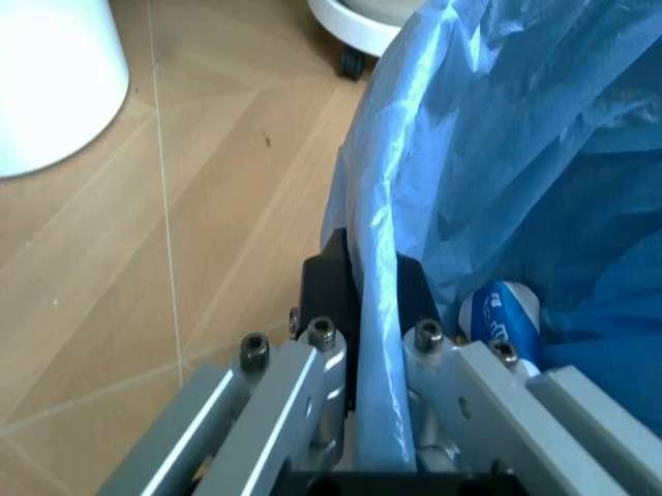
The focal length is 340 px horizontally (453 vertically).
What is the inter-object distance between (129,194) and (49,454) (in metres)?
0.30

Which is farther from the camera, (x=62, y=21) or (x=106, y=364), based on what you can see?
(x=62, y=21)

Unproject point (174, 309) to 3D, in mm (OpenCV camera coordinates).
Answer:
(-217, 63, 474)

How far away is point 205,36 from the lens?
77.0cm

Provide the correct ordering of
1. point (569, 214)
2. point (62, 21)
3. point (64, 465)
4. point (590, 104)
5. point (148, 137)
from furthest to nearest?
point (148, 137) → point (62, 21) → point (64, 465) → point (569, 214) → point (590, 104)

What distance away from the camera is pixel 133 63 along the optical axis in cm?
70.7

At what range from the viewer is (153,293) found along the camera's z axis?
0.48 m

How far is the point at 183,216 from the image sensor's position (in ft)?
1.79

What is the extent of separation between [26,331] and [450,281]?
53.5 cm

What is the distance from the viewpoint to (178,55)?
73.1cm

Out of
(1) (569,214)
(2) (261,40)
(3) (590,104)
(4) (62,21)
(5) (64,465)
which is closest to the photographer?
(3) (590,104)

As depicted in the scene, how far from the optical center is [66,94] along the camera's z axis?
52.9 cm

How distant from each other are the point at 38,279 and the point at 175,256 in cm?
18.7

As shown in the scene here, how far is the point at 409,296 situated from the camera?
0.10 m

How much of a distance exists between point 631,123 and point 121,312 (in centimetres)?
54.5

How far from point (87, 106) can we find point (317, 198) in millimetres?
409

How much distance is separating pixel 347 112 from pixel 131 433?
55.1 cm

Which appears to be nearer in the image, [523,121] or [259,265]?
[523,121]

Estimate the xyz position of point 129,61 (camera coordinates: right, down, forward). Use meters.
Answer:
(-0.422, -0.303, 0.710)

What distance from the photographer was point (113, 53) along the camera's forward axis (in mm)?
601

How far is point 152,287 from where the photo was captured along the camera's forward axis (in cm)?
48.6

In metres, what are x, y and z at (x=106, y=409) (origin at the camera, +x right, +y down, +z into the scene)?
(-0.273, 0.148, 0.410)

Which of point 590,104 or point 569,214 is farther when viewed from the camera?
point 569,214
